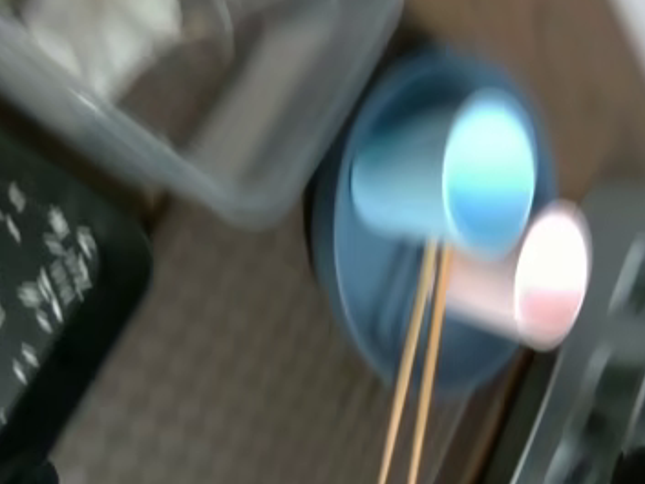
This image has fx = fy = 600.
Operator: What's the distance to the point at (10,201) from the camera position, in centimeters? Tell me briefly.
Robot: Depth: 24.8 centimetres.
Operator: What's the distance to the point at (364,11) from the camera position, in centimeters? Tell me briefly.
Robot: Depth: 25.1 centimetres.
Operator: What's the distance to the point at (477,280) from the camera position, in centimeters? Tell me briefly.
Robot: Depth: 35.2 centimetres.
Operator: What's the distance to the point at (227,28) from the camera position, in centimeters? Tell me briefly.
Robot: Depth: 30.5 centimetres.
